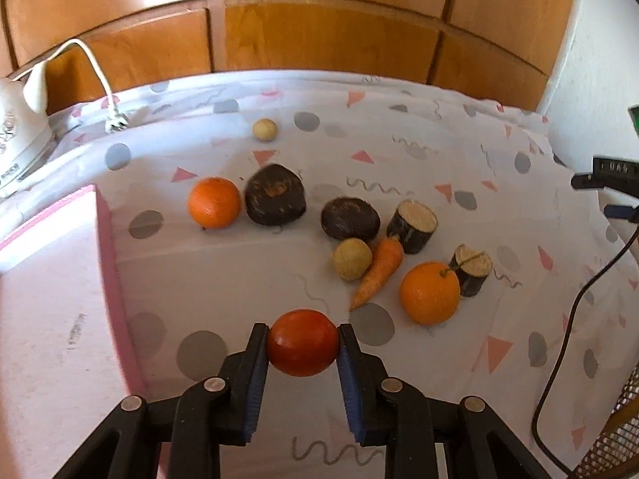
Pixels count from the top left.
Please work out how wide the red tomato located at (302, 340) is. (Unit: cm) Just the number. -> 2.8
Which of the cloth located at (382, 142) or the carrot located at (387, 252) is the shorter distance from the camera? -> carrot
